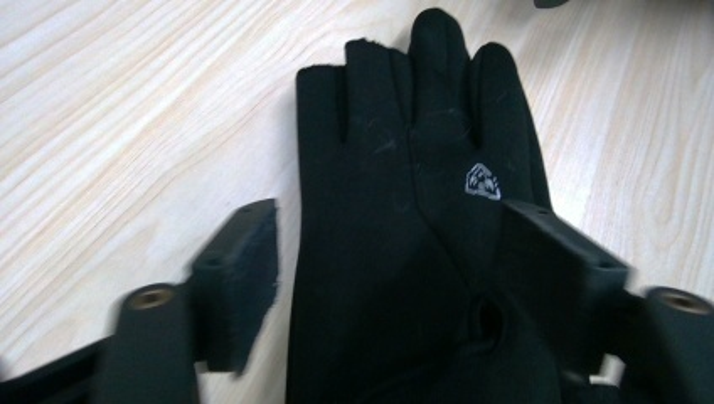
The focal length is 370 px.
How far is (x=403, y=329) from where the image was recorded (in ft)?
0.354

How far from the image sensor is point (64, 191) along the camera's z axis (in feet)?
0.461

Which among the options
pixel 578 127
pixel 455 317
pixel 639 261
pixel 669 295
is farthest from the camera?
pixel 578 127

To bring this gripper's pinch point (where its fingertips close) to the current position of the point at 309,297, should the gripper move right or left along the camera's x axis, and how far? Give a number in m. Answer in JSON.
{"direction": "left", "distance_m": 0.026}

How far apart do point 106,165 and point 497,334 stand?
158mm

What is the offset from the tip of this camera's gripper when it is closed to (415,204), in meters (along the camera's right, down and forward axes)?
(0.011, -0.007, 0.019)

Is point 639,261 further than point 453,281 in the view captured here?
Yes

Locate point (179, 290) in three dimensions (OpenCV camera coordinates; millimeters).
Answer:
(-32, 16, 66)

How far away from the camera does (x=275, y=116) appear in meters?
0.166

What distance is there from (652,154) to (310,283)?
0.611ft

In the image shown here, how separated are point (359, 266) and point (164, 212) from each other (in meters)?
0.082

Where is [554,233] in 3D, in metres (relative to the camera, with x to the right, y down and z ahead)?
(0.042, 0.007, 0.077)

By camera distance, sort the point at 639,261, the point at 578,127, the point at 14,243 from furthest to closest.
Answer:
1. the point at 578,127
2. the point at 639,261
3. the point at 14,243

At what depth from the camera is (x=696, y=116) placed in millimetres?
200

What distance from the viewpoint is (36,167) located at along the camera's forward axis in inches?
5.62

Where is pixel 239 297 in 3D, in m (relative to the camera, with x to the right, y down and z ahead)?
(-0.022, 0.018, 0.070)

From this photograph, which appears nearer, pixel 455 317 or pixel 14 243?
pixel 455 317

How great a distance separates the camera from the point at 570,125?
18.7cm

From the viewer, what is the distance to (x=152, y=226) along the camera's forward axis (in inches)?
5.53

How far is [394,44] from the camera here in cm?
19.3

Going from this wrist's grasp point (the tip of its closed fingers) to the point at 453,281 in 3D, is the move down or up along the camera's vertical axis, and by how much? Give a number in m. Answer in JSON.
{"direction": "down", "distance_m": 0.018}

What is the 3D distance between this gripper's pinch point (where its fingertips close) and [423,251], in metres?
0.018

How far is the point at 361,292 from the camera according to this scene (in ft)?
0.370

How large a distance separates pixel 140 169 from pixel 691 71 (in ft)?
0.981

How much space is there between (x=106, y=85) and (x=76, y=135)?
2.7 centimetres

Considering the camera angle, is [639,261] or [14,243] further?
[639,261]

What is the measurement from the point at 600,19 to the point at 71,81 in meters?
0.288
